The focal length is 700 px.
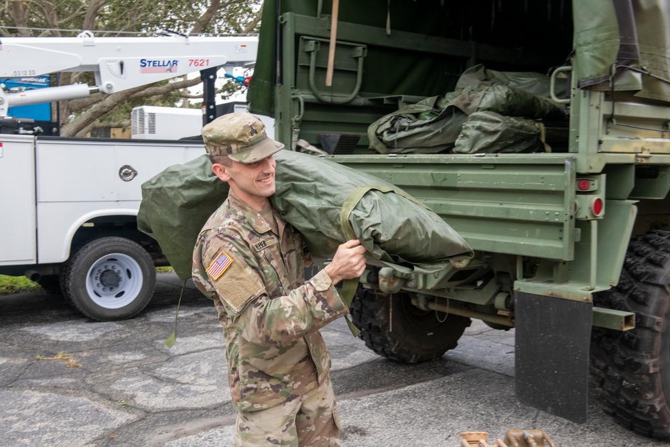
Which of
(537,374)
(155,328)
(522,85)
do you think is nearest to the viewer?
(537,374)

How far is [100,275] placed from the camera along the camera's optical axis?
6.66 metres

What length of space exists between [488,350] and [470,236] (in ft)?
6.84

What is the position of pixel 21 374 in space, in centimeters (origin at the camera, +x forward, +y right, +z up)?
(490, -220, -106)

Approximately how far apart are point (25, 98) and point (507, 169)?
5.49 metres

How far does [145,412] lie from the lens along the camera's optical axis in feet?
13.8

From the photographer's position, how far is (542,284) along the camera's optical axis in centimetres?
329

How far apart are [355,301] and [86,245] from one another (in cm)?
305

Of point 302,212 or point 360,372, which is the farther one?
point 360,372

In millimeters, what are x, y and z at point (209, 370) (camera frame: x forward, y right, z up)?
(4992, -897, -1052)

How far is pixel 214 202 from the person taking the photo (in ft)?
8.51

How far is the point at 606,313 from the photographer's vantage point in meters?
3.24

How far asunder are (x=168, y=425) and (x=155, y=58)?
487 cm

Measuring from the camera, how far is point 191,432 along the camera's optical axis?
152 inches

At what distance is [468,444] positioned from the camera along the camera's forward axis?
2652 millimetres

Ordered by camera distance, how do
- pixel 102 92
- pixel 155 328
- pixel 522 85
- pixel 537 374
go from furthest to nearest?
pixel 102 92, pixel 155 328, pixel 522 85, pixel 537 374

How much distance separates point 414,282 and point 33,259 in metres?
3.92

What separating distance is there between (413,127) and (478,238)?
3.58 feet

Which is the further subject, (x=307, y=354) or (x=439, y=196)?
(x=439, y=196)

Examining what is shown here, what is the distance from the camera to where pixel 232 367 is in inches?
95.5

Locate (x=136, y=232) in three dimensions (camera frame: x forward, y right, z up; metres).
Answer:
(6.97, -1.98, -0.09)

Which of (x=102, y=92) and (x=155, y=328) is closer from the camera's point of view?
(x=155, y=328)

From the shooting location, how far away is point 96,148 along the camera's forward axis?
21.2 ft
